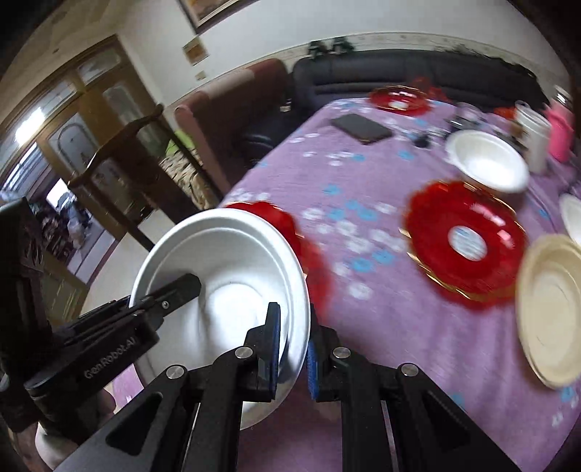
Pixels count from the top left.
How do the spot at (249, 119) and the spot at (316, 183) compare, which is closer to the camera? the spot at (316, 183)
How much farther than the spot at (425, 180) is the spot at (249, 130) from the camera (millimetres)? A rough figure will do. 984 millimeters
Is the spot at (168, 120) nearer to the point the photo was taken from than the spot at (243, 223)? no
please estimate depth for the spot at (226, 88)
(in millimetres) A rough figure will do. 1054 millimeters
